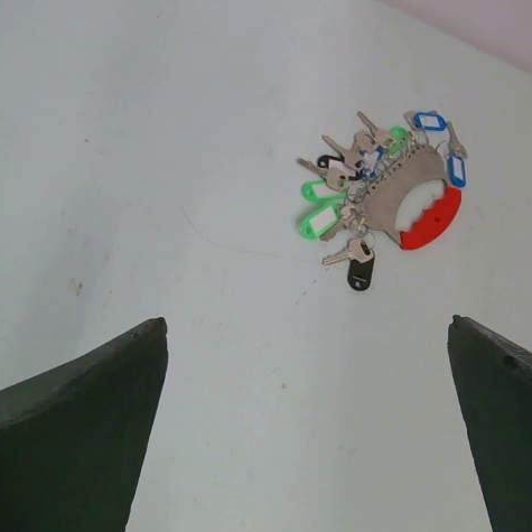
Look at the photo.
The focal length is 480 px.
Could you estimate how far the silver key @ x=356, y=252 is from the fingertips of the gripper?
roughly 310mm
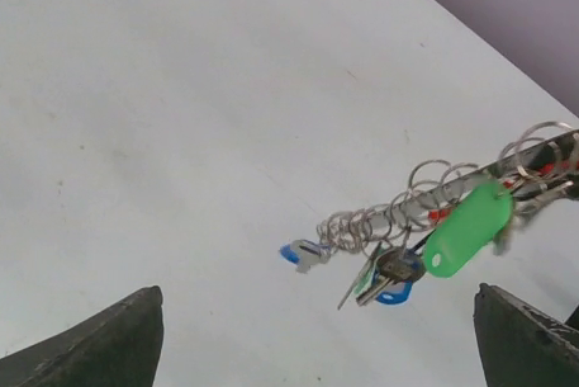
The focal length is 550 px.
Could you estimate how far the green tag @ x=479, y=217 is from the fingertips of the gripper?
roughly 99mm
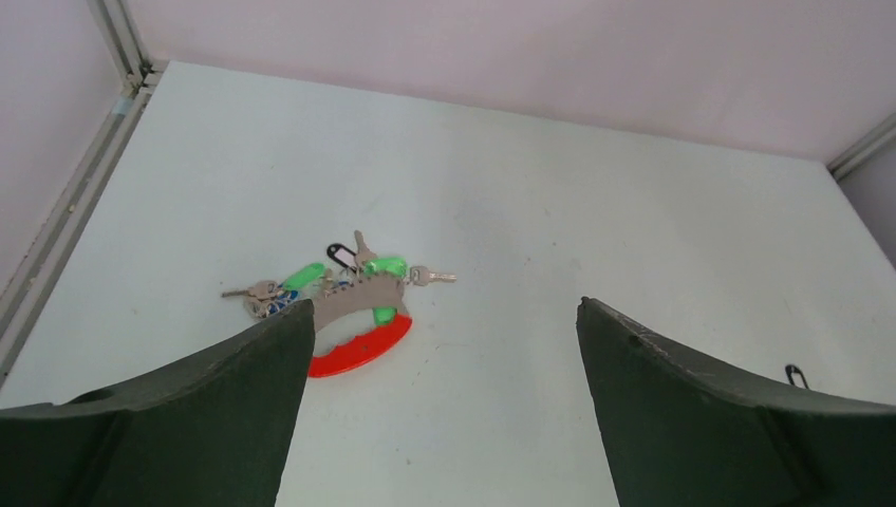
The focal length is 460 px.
Could you estimate how far the thin silver key @ x=421, y=277 is from the fingertips of the gripper?
roughly 365mm
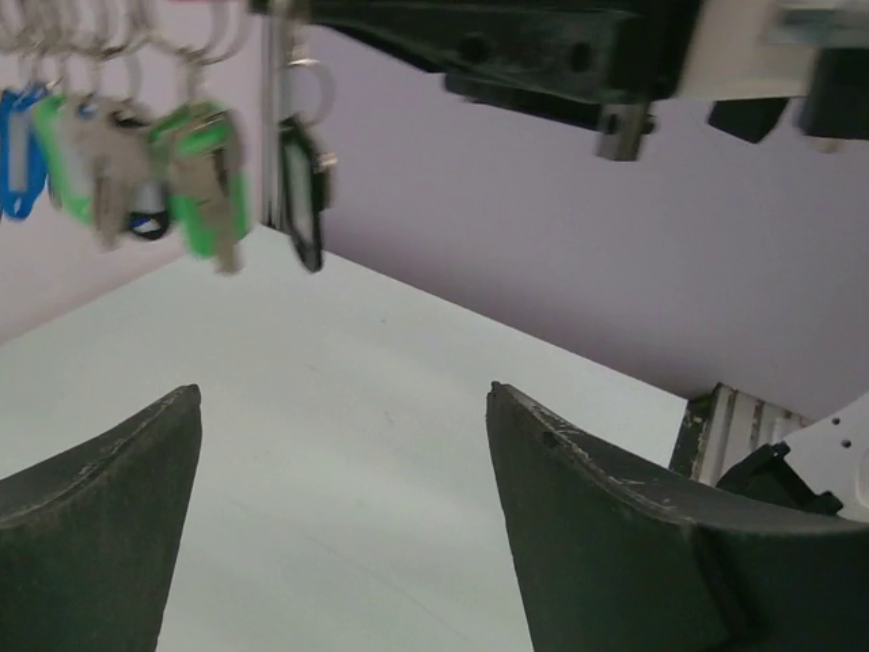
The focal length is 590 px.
Could you estimate how far the silver key @ x=107, y=122 is from the fingertips of the gripper?
roughly 106mm
